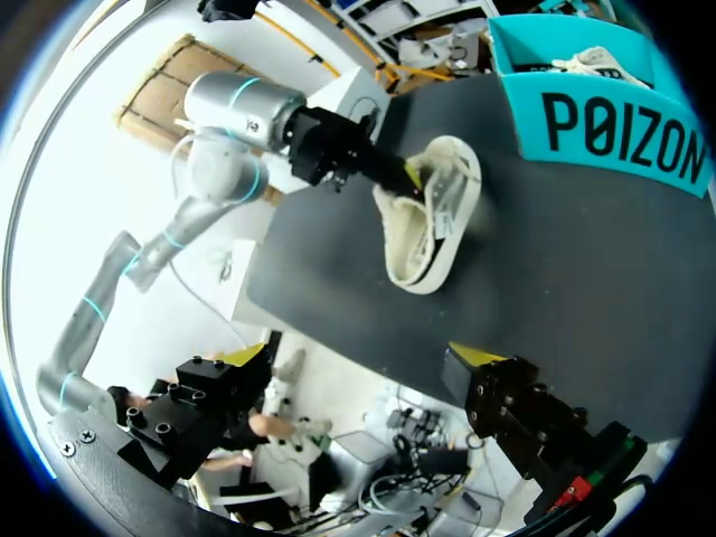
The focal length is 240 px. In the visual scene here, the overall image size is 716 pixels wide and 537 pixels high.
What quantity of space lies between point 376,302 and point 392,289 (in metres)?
0.03

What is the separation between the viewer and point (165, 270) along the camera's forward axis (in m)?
1.09

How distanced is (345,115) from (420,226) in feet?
1.07

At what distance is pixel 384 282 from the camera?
0.38 metres

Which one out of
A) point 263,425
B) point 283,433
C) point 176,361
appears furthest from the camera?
point 176,361

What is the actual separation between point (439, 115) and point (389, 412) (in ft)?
3.54

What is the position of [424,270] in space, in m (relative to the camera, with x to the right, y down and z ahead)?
(0.083, 0.006, 0.292)

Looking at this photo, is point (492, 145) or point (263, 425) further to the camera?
point (263, 425)

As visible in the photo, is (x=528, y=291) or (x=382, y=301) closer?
(x=528, y=291)

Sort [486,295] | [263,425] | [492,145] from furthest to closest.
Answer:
[263,425], [492,145], [486,295]

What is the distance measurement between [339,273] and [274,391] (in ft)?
5.39

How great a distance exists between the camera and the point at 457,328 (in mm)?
280

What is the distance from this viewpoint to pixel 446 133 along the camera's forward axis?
396 mm

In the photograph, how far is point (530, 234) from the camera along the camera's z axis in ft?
0.82

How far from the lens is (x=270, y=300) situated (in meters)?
0.60

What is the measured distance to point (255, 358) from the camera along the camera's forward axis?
90mm

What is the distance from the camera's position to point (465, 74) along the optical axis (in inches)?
45.19

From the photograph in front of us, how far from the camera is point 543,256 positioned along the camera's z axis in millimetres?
230

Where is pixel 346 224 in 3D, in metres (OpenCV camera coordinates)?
(-0.027, -0.086, 0.495)

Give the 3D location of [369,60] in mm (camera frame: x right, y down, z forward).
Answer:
(104, -1960, 1645)

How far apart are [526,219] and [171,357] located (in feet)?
6.10

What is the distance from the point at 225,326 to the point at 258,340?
13.02 inches
